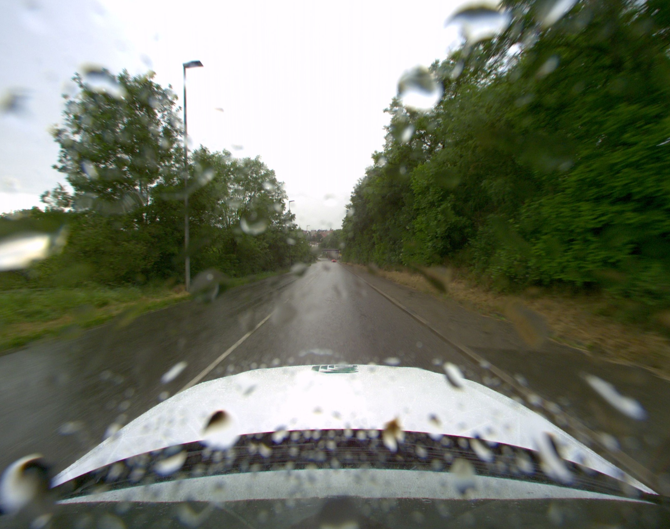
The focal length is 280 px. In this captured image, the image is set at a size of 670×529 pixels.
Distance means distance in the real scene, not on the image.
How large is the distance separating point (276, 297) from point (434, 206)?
870 cm

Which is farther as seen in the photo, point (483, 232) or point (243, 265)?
point (243, 265)

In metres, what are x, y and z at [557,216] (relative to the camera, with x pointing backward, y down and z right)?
(-6.55, -1.10, 5.12)

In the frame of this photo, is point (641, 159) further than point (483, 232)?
No

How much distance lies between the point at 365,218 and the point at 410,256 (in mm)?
25346

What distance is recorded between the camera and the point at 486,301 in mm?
8628

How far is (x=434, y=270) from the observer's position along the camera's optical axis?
15.0 meters

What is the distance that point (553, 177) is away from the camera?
7249 millimetres

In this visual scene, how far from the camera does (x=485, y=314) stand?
7817mm

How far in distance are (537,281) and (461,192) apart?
641 centimetres

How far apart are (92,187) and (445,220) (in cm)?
1482

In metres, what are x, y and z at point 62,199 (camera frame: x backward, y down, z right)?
(-12.67, -2.95, -12.52)

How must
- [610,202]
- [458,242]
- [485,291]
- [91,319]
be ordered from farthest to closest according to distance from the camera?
[458,242]
[485,291]
[91,319]
[610,202]

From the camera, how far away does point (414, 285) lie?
15.4 m

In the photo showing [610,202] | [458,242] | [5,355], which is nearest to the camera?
[5,355]

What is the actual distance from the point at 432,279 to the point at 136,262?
13.4 metres

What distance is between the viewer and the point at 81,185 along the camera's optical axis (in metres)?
11.0

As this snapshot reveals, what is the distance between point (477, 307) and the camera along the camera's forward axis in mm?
8601

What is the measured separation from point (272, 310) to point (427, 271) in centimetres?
1001

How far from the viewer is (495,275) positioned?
26.4 ft

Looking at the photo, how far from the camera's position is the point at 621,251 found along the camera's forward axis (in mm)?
6385

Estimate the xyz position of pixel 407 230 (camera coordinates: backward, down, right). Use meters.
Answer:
(-19.66, -2.31, 5.06)
